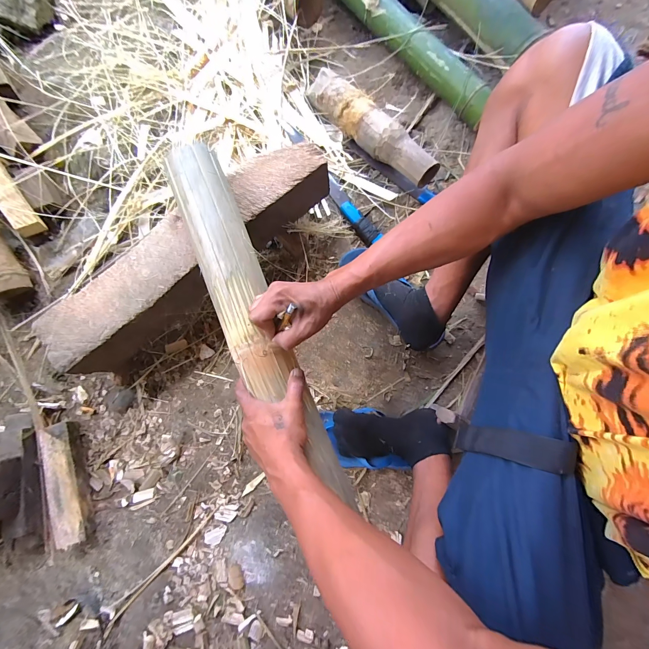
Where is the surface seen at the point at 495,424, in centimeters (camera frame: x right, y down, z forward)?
(20.0, 11.6, 35.0)

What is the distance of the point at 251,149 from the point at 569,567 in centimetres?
87.4

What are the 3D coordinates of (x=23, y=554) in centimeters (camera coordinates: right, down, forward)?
(-59.2, 45.1, 58.9)

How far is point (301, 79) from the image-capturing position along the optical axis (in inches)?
31.45

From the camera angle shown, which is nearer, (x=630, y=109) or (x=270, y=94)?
(x=630, y=109)

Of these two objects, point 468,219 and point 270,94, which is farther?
point 270,94

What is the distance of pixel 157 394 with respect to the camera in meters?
0.639

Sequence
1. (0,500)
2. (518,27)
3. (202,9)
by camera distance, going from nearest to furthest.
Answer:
(0,500) → (518,27) → (202,9)

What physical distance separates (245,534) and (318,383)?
0.331 m

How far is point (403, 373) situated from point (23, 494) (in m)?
0.769

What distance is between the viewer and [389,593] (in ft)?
0.668

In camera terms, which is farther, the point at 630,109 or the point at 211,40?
the point at 211,40

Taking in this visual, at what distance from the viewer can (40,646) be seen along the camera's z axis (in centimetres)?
55.3

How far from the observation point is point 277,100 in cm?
73.1

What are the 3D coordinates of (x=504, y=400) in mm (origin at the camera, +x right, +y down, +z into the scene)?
(212, 90, 354)

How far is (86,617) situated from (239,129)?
1054mm

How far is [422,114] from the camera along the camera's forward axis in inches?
30.22

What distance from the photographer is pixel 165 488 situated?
61.1 cm

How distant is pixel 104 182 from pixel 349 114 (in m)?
0.568

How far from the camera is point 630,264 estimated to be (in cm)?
23.8

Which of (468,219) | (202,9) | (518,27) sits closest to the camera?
(468,219)

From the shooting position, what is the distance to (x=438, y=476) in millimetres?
470

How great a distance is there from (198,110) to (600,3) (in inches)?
50.28
